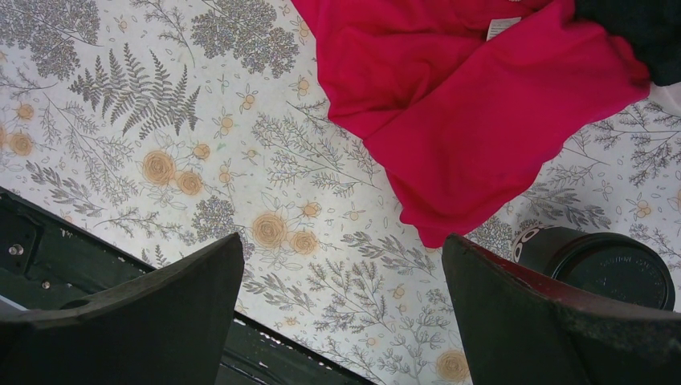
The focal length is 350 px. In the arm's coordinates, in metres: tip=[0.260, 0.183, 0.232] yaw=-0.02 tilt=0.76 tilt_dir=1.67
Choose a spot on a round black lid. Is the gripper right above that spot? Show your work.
Round black lid: pixel (616, 270)
Going straight down, the gripper lands at: (367, 187)
Gap right in the picture ≈ 0.185 m
Gap up in the picture ≈ -0.048 m
Picture right, in the arm's axes = (cos(yaw), sin(yaw)) = (cos(-0.02), sin(-0.02)) = (1.000, -0.020)
Picture up, in the arm's axes = (-sin(yaw), cos(yaw)) = (0.020, 1.000)
Move = gap right * picture right + gap up * picture up = 0.185 * (1.000, -0.020) + (-0.048) * (0.020, 1.000) = (0.184, -0.052) m
New position = tip + move = (0.260, 0.183) + (0.184, -0.052) = (0.444, 0.131) m
Length of the move = sqrt(0.184^2 + (-0.052)^2) = 0.191 m
Lined up (within 0.02 m)? 0.191 >= 0.02, so no
